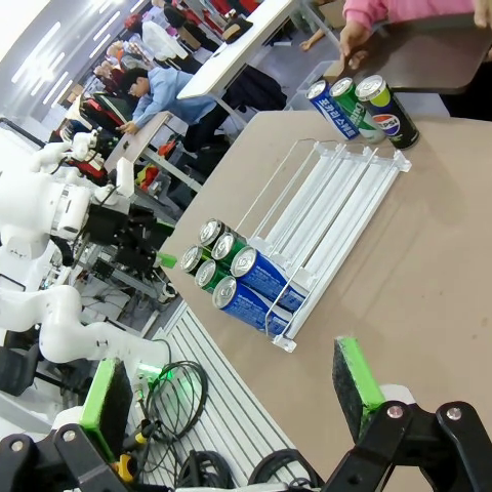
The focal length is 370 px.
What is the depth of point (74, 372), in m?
3.263
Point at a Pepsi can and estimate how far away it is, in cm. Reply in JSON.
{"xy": [385, 110], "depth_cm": 55.9}
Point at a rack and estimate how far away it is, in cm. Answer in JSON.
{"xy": [315, 220], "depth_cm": 69.4}
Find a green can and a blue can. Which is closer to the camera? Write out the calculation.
Green can: at (342, 91), depth ≈ 62.9 cm
Blue can: at (233, 297), depth ≈ 52.9 cm
Comparison: 52.9 < 62.9
Answer: blue can
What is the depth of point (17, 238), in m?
0.542
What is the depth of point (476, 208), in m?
0.465
